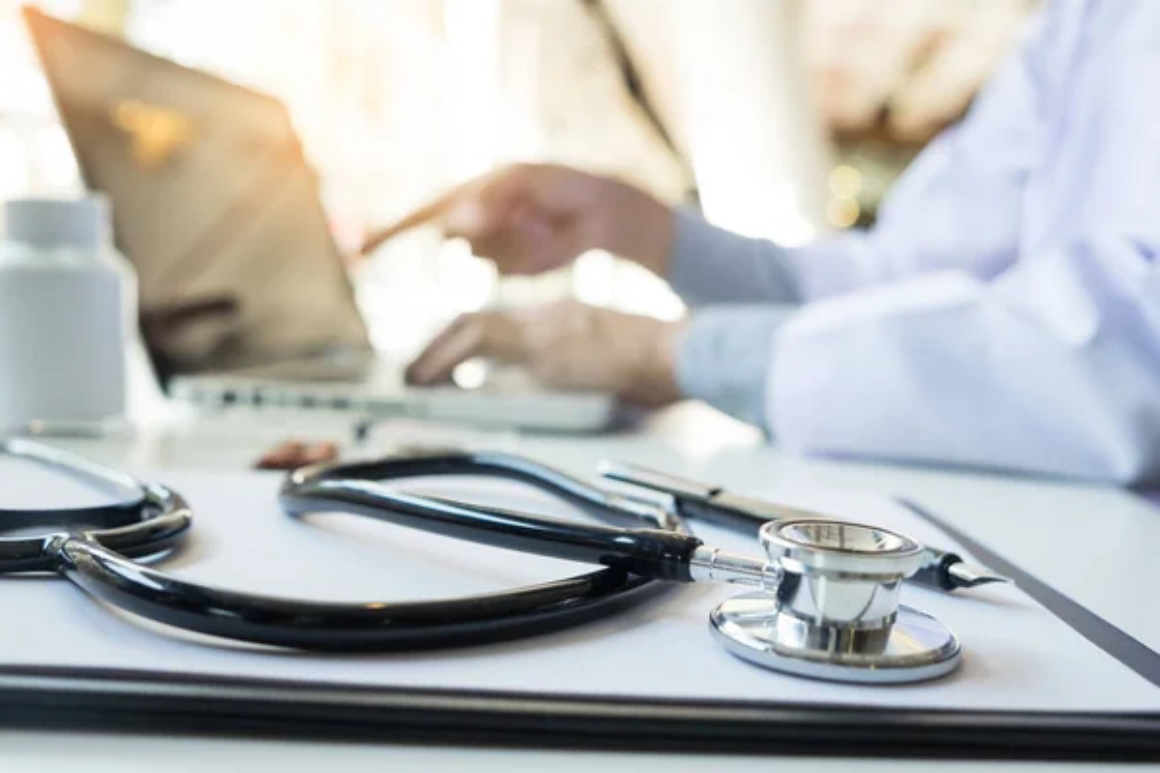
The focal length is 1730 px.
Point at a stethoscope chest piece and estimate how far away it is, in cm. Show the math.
Pixel: (838, 609)
Edges: (724, 601), (957, 640)
Span in pixels = √((957 − 724)² + (640 − 601)²) = 236 px
Actual span ≈ 5.3 cm
Depth = focal length × actual span ÷ span in pixels = 1730 × 5.3 ÷ 236 = 38.9 cm
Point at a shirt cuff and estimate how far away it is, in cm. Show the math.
Pixel: (727, 265)
Edges: (671, 250), (799, 288)
Span in pixels = √((799 − 671)² + (288 − 250)²) = 134 px
Actual span ≈ 6.7 cm
Depth = focal length × actual span ÷ span in pixels = 1730 × 6.7 ÷ 134 = 86.5 cm
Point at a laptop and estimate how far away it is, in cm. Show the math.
Pixel: (244, 246)
Edges: (24, 14), (604, 426)
Span in pixels = √((604 − 24)² + (426 − 14)²) = 711 px
Actual span ≈ 29.3 cm
Depth = focal length × actual span ÷ span in pixels = 1730 × 29.3 ÷ 711 = 71.3 cm
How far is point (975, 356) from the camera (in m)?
0.597
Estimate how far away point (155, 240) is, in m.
0.680
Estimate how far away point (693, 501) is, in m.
0.462
